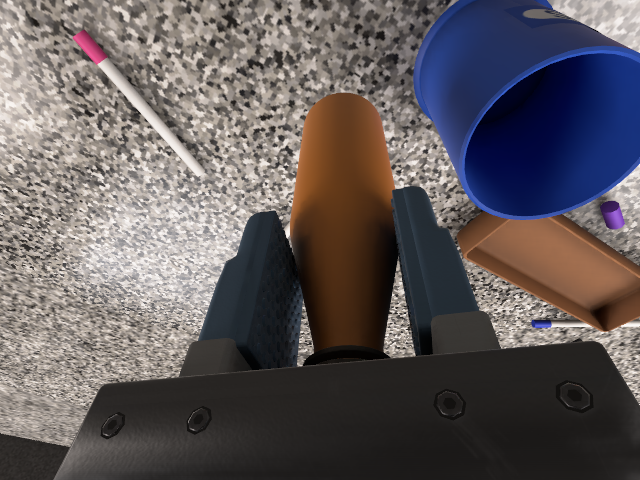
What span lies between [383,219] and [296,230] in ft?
0.10

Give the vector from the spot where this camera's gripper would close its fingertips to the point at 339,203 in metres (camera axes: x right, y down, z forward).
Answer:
(-0.002, -0.013, -0.008)

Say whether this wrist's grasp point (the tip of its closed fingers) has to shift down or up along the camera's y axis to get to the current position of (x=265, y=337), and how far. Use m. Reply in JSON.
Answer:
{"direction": "down", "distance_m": 0.025}

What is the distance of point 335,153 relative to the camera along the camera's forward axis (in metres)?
0.14

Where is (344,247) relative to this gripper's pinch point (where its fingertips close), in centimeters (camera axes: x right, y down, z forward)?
(-0.1, 0.2, -1.8)

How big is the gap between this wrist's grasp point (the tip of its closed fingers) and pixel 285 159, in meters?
0.24

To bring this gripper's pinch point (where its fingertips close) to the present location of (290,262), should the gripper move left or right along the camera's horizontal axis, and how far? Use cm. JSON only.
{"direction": "left", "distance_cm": 1.9}

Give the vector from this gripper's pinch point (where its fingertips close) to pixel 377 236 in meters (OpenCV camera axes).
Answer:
(0.010, -0.002, -0.012)

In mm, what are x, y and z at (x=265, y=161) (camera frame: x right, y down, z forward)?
(-53, -77, 355)

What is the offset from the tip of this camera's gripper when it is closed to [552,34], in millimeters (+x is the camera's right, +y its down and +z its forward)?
(107, -102, 49)

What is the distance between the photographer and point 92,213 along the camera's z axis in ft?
1.33

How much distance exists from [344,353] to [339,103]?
13.0cm

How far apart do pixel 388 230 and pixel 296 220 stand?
0.109 feet

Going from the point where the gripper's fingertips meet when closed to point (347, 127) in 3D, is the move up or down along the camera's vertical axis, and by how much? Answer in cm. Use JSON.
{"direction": "up", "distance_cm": 5.0}

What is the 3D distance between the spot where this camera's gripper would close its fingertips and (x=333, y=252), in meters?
0.02

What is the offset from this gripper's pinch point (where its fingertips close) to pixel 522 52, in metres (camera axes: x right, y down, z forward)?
(0.092, -0.093, 0.049)

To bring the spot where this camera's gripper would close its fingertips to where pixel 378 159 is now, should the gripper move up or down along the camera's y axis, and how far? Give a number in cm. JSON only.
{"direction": "up", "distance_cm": 3.3}

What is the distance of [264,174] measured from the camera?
14.36 inches

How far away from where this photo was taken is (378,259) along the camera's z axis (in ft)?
0.38

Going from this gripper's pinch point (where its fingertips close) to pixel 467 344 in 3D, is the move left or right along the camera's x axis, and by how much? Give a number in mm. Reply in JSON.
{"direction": "right", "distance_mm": 20}
